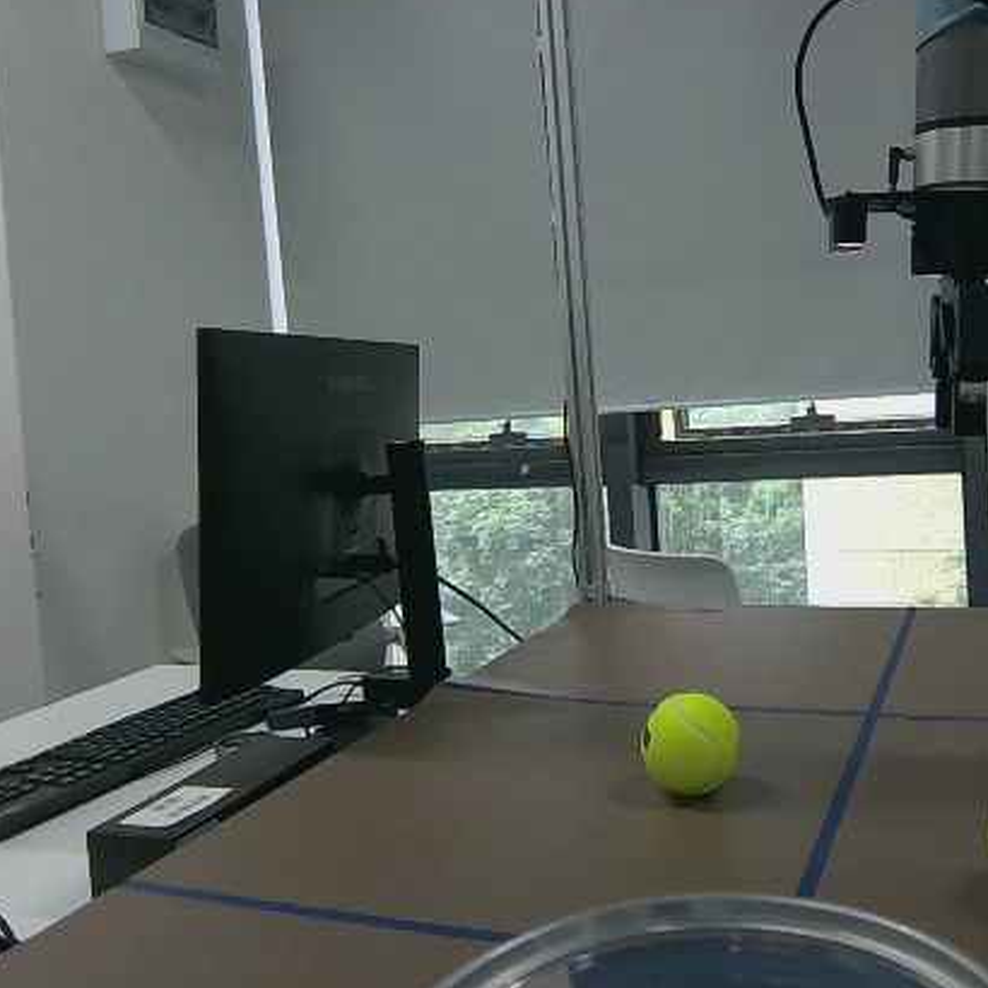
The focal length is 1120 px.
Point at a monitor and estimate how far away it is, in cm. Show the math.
Location: (314, 500)
Edges: (322, 338), (322, 649)
Span in pixels = 649 − 338 = 311 px
Actual span ≈ 31.1 cm
Depth = focal length × actual span / span in pixels = 1120 × 31.1 / 311 = 112.0 cm
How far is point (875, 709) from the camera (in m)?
0.915
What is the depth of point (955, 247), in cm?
75.8
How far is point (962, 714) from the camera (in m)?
0.890
